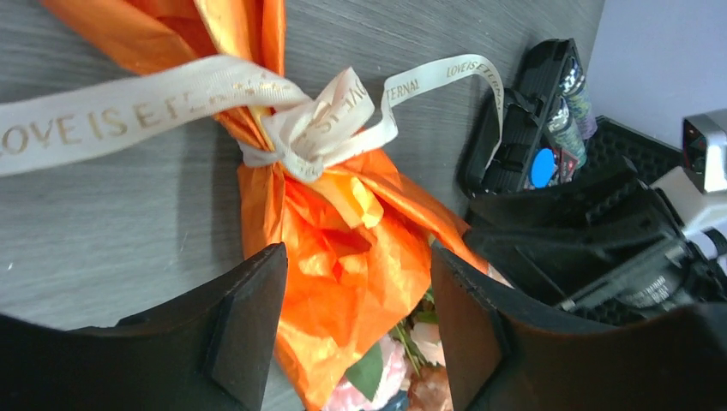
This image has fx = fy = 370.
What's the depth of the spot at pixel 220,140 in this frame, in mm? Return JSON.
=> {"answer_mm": 216}
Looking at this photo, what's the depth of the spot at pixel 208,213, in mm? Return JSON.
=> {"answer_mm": 222}
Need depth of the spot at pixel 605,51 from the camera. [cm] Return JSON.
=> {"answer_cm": 68.3}
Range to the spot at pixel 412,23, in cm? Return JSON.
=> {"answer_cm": 31.1}
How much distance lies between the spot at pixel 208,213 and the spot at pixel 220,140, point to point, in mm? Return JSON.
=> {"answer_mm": 44}
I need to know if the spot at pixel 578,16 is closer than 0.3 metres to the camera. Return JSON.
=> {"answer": false}
